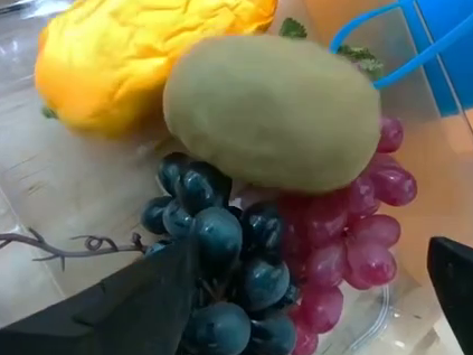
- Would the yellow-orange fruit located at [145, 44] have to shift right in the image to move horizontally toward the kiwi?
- yes
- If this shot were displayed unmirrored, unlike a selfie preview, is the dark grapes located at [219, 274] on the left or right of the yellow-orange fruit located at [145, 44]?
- right
